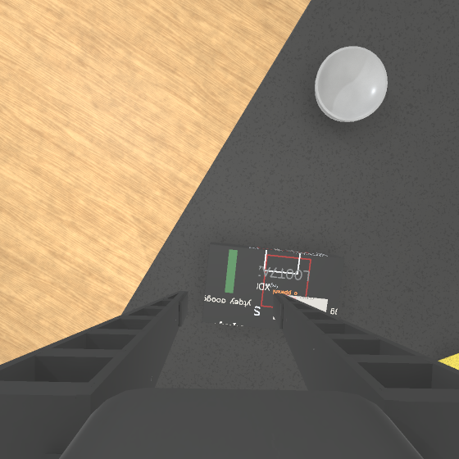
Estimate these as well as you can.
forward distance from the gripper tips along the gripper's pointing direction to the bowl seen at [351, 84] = 11.9 cm.
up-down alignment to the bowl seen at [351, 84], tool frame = 26.3 cm up.
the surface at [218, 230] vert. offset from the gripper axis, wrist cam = 5.2 cm up.
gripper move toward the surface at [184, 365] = 7.1 cm left; 16.5 cm down; 14.1 cm forward.
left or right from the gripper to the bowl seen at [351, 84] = Right.
